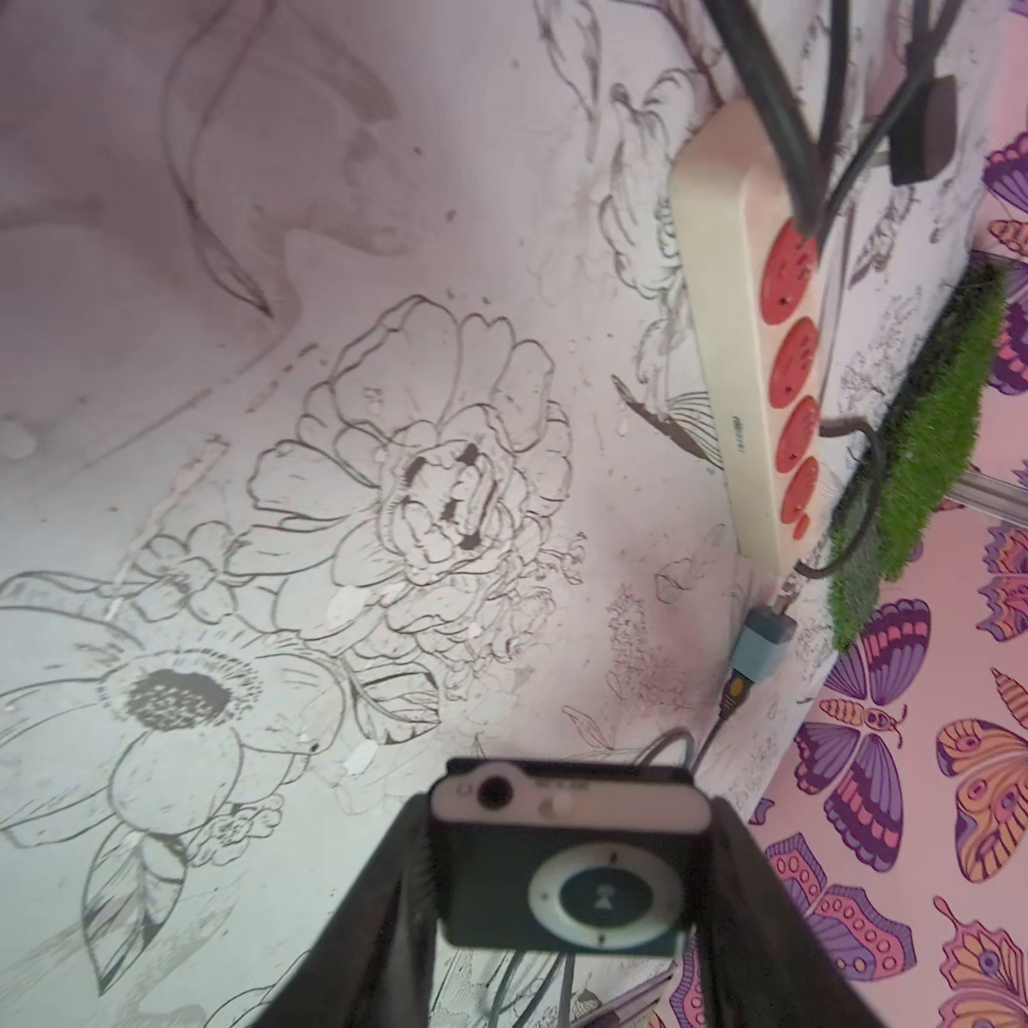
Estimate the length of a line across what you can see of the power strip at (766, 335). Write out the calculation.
True span ≈ 5.1 cm
Edges: (699, 349), (817, 326)
Apparent span = √((817 - 699)² + (349 - 326)²) = 120 px
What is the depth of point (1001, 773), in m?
0.690
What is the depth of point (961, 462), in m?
0.728
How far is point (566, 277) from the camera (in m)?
0.176
